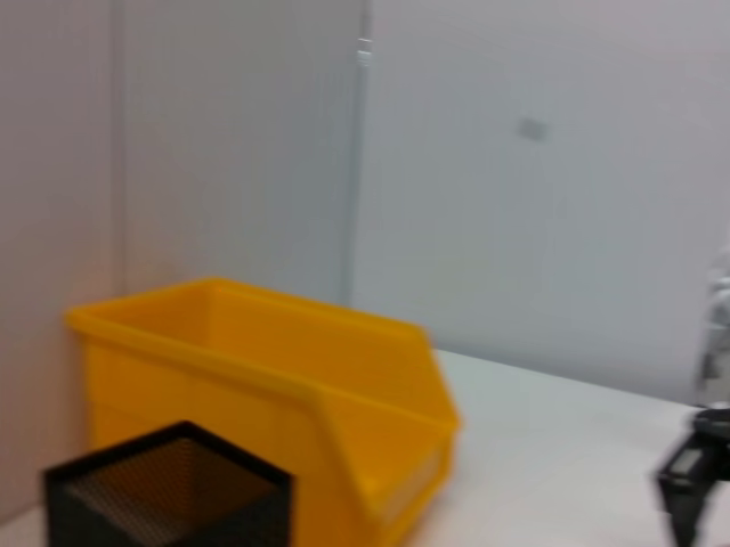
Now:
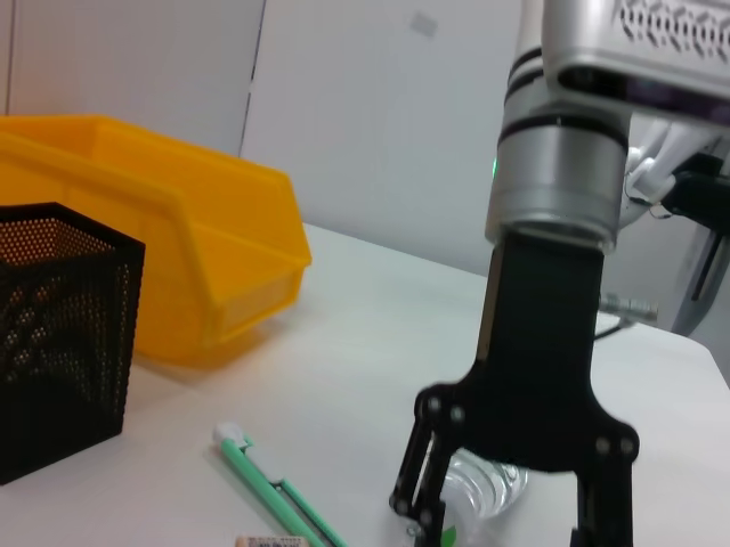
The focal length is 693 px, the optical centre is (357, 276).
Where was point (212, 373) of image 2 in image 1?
out of view
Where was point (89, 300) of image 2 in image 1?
out of view
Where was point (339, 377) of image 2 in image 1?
out of view
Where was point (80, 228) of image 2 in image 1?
[217, 450]
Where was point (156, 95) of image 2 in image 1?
[266, 241]
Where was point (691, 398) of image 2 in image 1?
out of view
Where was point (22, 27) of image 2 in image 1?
[134, 205]
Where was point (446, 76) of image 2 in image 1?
[565, 179]
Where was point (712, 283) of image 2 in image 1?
out of view
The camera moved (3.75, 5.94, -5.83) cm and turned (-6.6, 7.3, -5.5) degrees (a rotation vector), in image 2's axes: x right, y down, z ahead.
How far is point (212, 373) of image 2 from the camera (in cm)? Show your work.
Match in image 1: out of view, so can't triangulate
Depth by eye ≈ 46.4 cm
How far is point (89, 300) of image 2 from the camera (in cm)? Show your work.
Match in image 1: out of view, so can't triangulate
Depth by eye ≈ 32.7 cm
